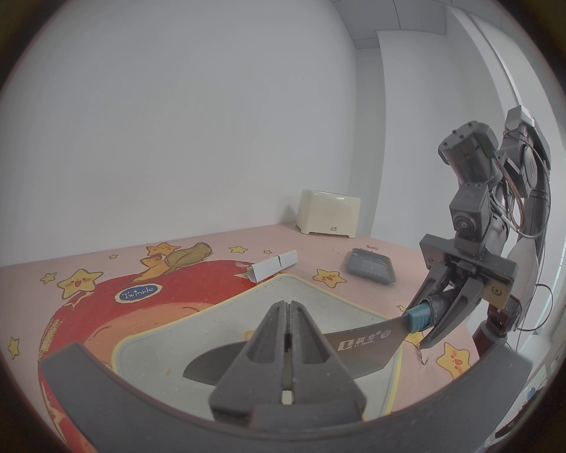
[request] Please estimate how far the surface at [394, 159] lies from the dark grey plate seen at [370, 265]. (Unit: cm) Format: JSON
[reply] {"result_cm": 101.2}
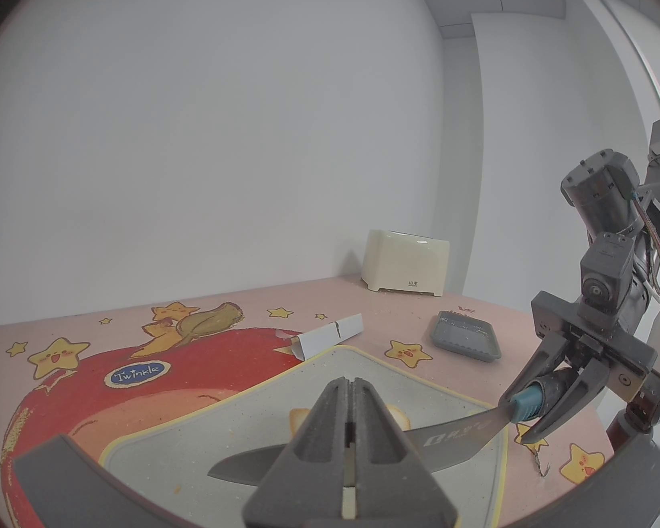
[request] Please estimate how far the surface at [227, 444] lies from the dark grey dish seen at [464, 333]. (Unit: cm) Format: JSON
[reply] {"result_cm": 36.9}
